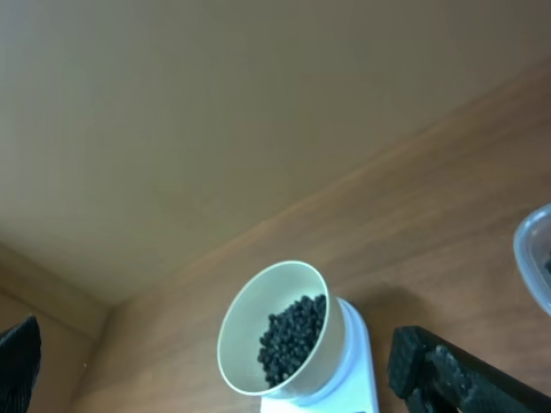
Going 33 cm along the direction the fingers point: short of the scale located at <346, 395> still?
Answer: no
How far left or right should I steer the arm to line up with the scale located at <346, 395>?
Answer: Looks like 0.13 m right.
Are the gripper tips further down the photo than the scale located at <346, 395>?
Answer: No.
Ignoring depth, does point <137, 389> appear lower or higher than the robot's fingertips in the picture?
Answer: Point <137, 389> is lower in the picture.
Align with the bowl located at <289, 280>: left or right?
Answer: Hmm, right.
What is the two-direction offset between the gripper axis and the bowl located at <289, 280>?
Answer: It's 0.09 m right and 0.23 m down in the gripper's frame.
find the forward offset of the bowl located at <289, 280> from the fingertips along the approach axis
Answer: Looks like 0.34 m.
